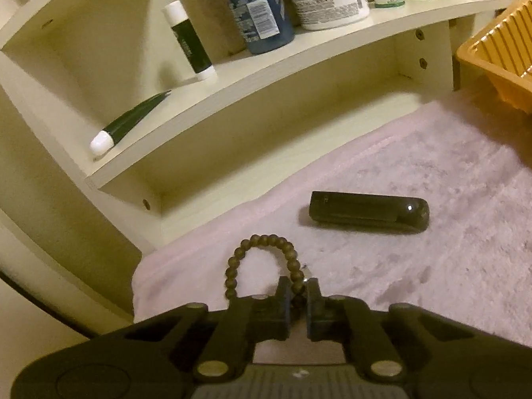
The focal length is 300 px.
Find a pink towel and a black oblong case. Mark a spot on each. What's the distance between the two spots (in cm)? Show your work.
Pink towel: at (466, 245), depth ~ 15.1 cm
Black oblong case: at (369, 217), depth ~ 17.6 cm
Difference across the image ~ 5.7 cm
Depth difference = 17.6 - 15.1 = 2.5 cm
Straight-line distance = sqrt(difference across the image**2 + depth difference**2) = sqrt(5.7**2 + 2.5**2) = 6.2 cm
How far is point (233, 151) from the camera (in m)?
0.30
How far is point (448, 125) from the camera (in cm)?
22.3
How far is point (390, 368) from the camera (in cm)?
5.9
